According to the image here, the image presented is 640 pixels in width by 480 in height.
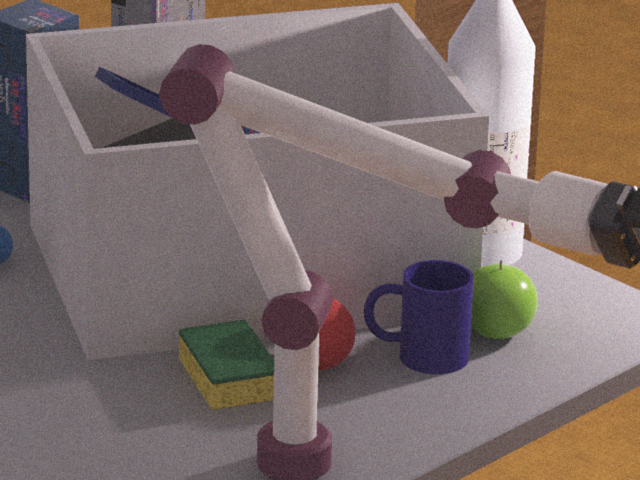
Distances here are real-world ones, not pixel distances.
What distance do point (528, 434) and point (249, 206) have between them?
0.403 metres

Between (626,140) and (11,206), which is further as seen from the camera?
(626,140)

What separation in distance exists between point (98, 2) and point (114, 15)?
2.451m

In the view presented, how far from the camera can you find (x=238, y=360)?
272.7 centimetres

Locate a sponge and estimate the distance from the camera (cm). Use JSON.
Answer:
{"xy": [227, 364], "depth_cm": 271.9}

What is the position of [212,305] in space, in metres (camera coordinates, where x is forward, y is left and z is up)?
(2.801, 0.105, -0.064)

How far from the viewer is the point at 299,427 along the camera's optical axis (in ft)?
8.468

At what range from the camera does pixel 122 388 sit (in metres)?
2.742

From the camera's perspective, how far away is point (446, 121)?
2.782 meters

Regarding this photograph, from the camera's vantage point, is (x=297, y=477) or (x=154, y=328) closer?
(x=297, y=477)

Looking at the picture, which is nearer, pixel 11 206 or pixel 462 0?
pixel 11 206

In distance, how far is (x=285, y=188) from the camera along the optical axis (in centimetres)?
276.6

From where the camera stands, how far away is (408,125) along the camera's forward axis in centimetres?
277.3

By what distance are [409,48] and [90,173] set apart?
446 millimetres

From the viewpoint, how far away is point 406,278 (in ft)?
9.068

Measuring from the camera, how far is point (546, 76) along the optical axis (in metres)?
5.408

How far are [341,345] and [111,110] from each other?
41.9 cm

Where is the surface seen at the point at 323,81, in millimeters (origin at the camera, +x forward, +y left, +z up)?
(3055, -4, 169)
